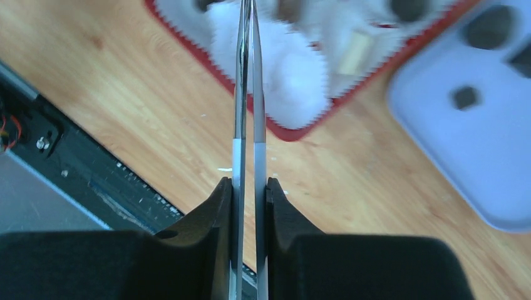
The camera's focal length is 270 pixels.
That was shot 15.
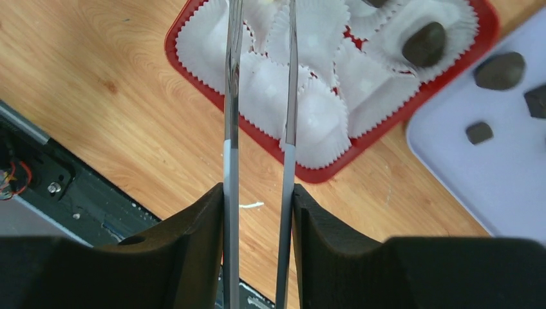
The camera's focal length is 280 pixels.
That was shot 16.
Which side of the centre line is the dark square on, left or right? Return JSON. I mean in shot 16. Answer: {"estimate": "right"}
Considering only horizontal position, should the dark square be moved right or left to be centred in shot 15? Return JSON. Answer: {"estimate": "left"}
